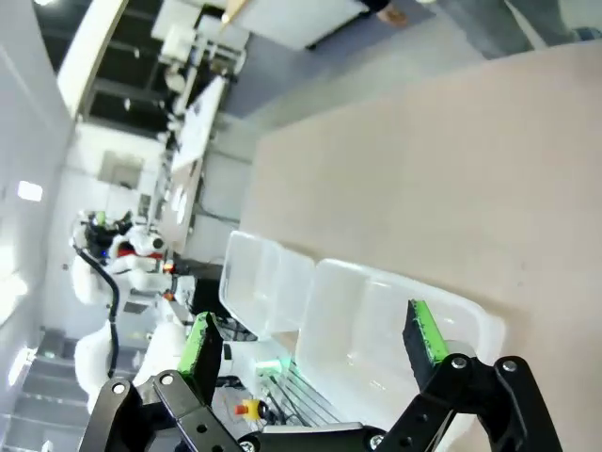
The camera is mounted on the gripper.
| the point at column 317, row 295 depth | 56cm |
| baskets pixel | column 377, row 321 |
